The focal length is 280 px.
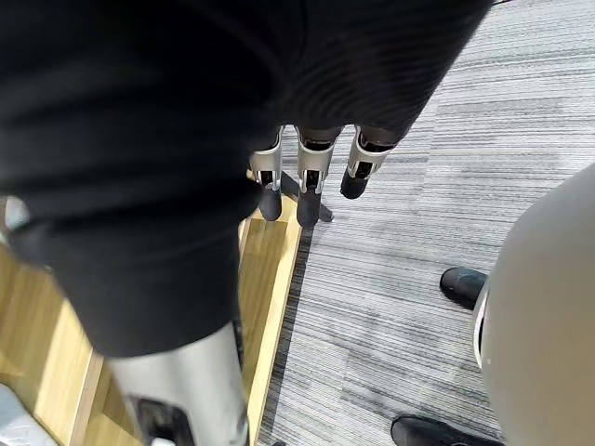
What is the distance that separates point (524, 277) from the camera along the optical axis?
0.16 metres

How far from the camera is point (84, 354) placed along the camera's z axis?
28.0 centimetres

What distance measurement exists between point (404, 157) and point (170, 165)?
2.094ft

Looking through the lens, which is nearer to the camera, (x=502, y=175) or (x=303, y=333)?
(x=502, y=175)

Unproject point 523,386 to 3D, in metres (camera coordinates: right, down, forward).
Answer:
(0.131, 0.086, 0.155)

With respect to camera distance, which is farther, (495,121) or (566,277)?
(495,121)

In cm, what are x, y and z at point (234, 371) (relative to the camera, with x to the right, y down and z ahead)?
(-1.4, 3.5, 7.1)

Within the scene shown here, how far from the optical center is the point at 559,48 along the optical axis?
0.51m

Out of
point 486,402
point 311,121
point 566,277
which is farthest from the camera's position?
point 486,402

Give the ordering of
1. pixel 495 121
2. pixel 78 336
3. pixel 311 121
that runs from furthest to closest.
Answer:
pixel 495 121, pixel 78 336, pixel 311 121

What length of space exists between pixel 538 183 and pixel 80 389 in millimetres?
717

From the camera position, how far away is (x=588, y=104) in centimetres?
47.1

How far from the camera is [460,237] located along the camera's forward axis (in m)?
0.53

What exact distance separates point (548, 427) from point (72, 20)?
225 mm

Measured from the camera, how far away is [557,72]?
501 mm

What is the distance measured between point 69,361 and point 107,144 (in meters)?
0.36

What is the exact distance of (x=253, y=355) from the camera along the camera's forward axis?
1.895ft

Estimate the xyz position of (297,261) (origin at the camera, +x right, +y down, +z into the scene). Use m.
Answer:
(0.019, 0.067, 0.683)

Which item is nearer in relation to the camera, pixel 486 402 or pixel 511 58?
pixel 486 402

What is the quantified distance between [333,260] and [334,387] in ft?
0.88

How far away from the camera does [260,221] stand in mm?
630

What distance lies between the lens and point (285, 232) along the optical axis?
23.50 inches

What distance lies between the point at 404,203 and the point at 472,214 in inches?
4.82
